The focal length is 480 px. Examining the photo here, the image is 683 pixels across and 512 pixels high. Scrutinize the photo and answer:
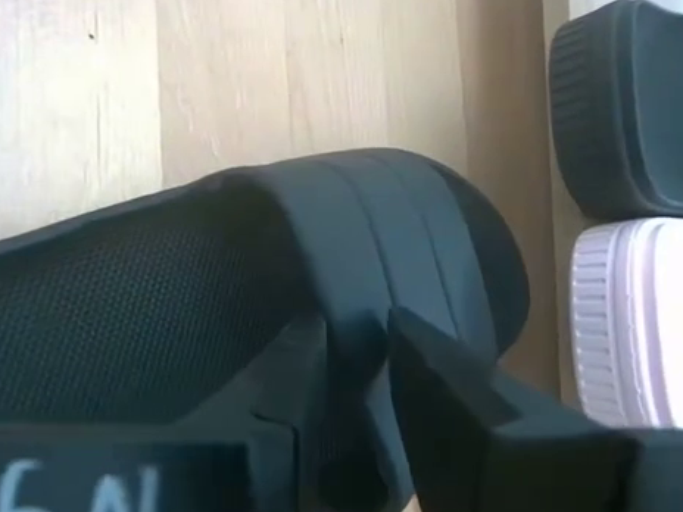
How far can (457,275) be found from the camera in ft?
0.422

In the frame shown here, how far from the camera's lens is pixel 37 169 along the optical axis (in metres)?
0.126

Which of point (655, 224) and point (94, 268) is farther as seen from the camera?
point (655, 224)

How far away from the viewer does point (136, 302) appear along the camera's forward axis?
102 millimetres

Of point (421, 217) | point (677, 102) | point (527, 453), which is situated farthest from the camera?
point (677, 102)

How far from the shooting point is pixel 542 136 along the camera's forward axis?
25.5 centimetres

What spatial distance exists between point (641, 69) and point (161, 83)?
0.154 m

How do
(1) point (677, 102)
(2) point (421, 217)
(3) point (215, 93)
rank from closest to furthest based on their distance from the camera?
(2) point (421, 217)
(3) point (215, 93)
(1) point (677, 102)

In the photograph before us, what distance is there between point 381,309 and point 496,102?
6.68 inches

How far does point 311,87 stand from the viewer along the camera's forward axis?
17.7 cm

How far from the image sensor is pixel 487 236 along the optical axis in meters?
0.180

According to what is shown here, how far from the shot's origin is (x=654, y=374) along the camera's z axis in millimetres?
145

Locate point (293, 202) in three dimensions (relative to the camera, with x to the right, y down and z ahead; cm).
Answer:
(-1.0, -1.1, 10.1)

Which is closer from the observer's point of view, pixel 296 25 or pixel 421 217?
pixel 421 217

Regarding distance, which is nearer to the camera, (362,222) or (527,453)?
(527,453)

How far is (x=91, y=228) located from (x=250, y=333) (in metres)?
0.042

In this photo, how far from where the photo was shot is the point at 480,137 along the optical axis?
228 millimetres

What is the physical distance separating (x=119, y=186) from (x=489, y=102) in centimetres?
17.5

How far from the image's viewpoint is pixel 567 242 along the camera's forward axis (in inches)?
7.62

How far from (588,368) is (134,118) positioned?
0.532 feet

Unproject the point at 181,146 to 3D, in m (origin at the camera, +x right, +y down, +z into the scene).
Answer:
(-0.051, -0.035, 0.149)

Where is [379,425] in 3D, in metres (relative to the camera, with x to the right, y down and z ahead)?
(0.008, 0.037, 0.104)

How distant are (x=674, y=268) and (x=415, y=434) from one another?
121 mm
